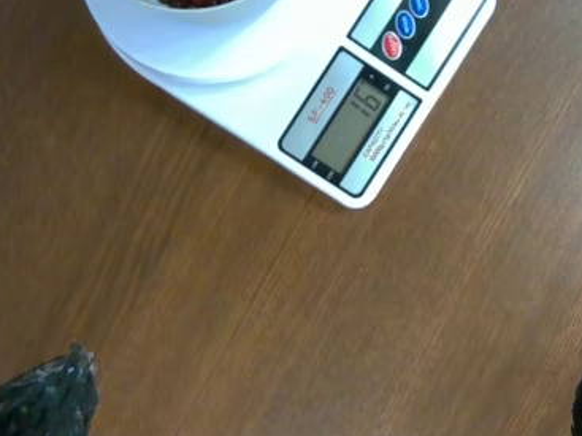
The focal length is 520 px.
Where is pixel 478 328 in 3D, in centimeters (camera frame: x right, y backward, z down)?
(11.0, -29.3, 6.5)

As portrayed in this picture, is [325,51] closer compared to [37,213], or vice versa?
[325,51]

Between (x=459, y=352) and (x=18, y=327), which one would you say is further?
(x=18, y=327)

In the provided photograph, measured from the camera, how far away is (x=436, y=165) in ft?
0.981

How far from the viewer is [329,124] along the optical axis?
28.8cm

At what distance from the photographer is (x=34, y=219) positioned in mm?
329

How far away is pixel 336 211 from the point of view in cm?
30.6

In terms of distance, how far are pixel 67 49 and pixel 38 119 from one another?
4.7cm

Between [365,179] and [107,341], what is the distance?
0.182 meters

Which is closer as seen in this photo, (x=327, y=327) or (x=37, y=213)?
(x=327, y=327)

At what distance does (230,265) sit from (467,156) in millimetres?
155

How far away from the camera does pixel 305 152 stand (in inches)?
11.35

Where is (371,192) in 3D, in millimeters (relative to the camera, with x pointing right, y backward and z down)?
(46, -289, -14)

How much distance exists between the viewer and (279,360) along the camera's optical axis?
0.307 metres

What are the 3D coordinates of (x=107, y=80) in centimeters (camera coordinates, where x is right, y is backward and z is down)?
(-11.2, -32.6, -8.5)

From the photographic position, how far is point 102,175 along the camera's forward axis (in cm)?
32.4

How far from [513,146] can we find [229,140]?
170mm

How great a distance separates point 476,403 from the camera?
29.2cm

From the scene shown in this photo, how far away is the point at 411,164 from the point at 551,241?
3.71 inches

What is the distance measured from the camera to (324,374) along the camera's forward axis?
0.996 feet

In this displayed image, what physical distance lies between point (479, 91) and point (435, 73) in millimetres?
33
